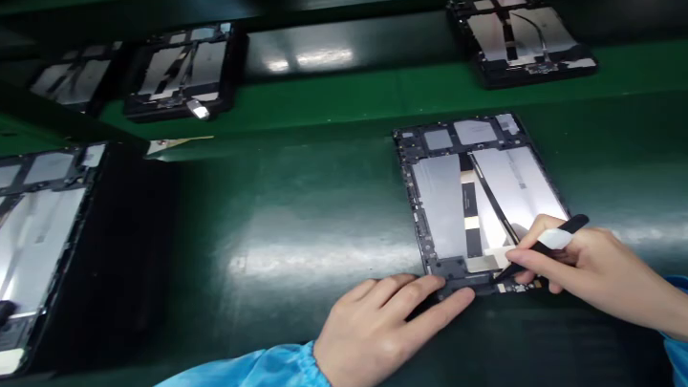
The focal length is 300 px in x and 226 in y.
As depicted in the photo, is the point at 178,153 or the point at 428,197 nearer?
the point at 428,197

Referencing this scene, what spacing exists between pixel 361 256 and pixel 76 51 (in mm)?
734

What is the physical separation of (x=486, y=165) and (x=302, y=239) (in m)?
0.230

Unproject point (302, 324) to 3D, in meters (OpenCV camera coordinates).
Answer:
(-0.034, 0.163, 0.339)

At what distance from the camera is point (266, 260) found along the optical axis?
0.371m

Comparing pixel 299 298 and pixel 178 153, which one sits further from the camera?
pixel 178 153

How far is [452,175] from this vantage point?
31.7 centimetres

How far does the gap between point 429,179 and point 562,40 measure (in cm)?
34.0

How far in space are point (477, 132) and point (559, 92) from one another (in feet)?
0.521

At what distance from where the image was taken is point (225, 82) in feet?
1.573

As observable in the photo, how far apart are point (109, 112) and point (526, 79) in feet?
2.020

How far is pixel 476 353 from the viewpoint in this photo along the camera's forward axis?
0.287 m

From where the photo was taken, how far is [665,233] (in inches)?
10.40

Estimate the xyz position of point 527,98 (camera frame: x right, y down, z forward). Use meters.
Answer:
(0.245, -0.165, 0.349)

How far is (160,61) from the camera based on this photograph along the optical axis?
0.534 metres

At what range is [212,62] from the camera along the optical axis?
497mm

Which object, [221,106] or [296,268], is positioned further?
[221,106]

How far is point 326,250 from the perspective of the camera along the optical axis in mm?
356

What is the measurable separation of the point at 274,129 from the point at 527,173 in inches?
13.30

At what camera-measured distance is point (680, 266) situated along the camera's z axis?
25.0 centimetres

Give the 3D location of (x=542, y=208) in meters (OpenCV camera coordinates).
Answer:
(0.197, 0.022, 0.279)
